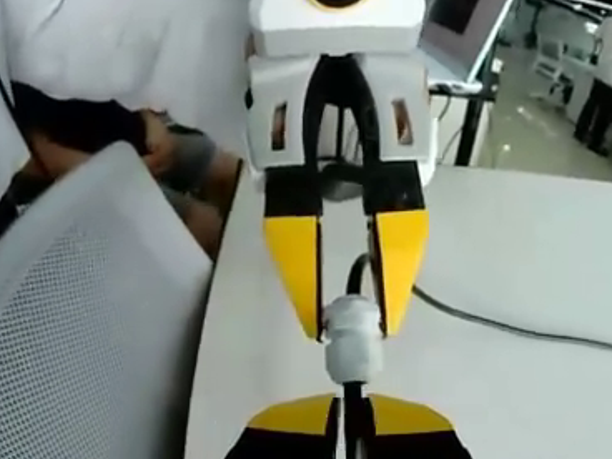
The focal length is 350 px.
Point to the gland, then give the depth in mm. It may not be in the frame, in which case answer "n/a". (351, 330), 124 mm
Locate the tape measure and estimate the distance from the camera (mm). It may not be in the frame, in which case answer "n/a". n/a
